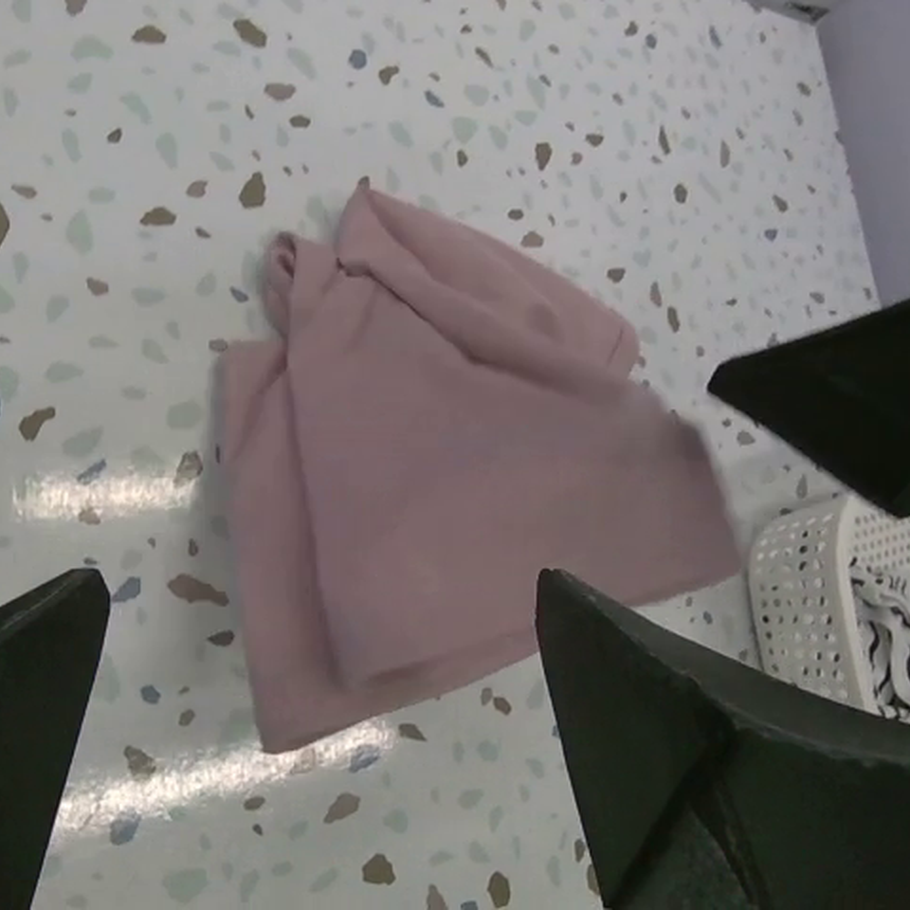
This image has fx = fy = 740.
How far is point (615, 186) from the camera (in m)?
0.552
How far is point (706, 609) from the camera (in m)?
0.515
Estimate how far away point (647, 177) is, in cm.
57.1
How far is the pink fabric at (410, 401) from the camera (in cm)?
41.4
